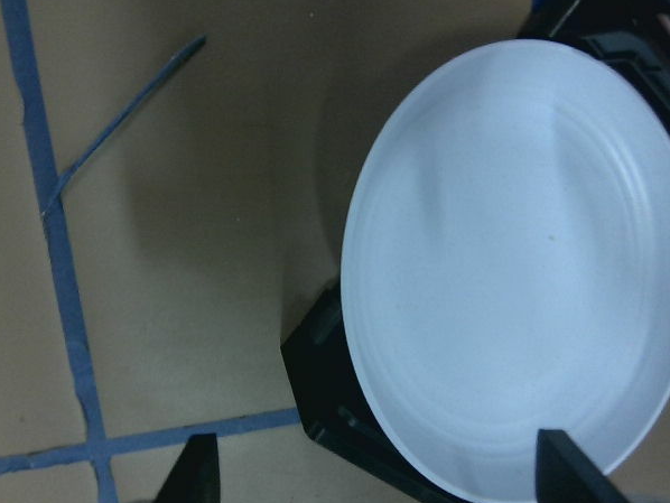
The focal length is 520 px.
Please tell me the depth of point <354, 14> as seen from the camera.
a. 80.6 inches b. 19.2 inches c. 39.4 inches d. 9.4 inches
d
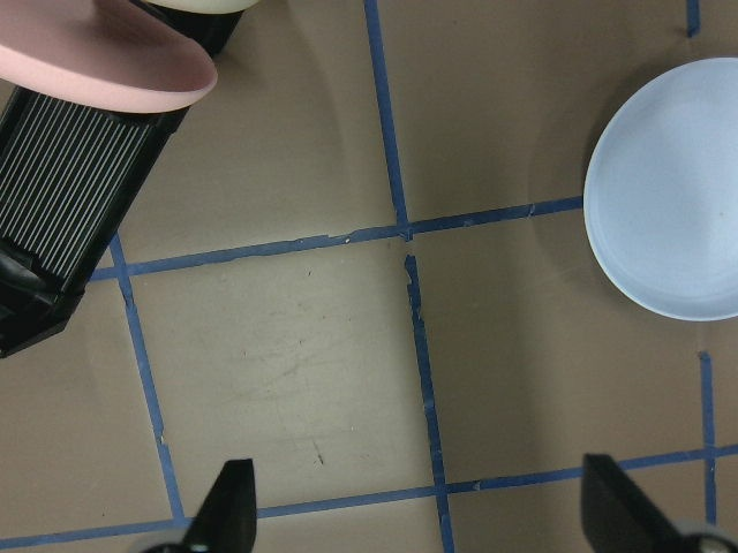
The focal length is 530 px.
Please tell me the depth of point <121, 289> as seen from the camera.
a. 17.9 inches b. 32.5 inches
a
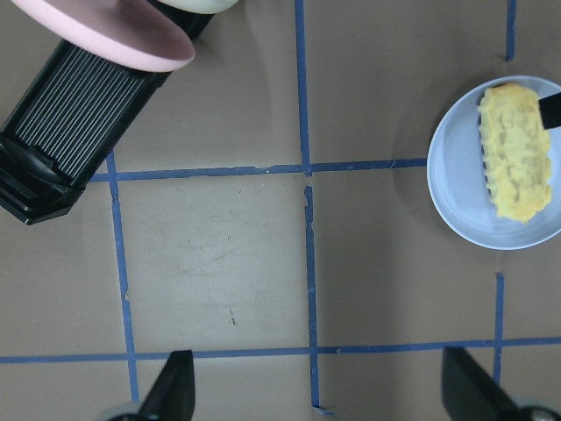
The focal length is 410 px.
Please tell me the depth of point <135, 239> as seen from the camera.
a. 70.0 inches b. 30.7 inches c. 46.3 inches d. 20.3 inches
d
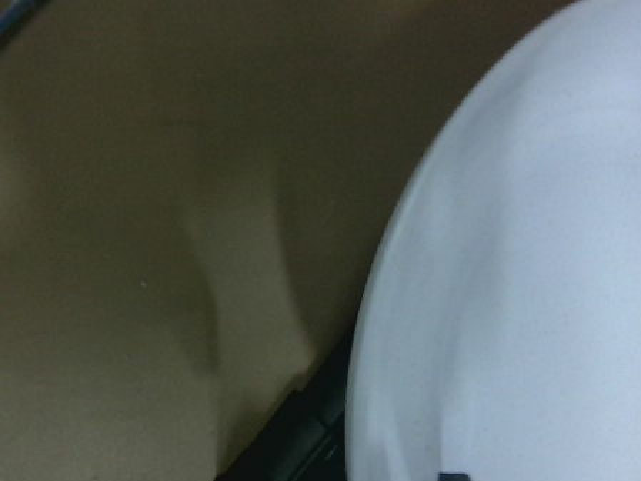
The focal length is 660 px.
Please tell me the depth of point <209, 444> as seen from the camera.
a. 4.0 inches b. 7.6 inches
b
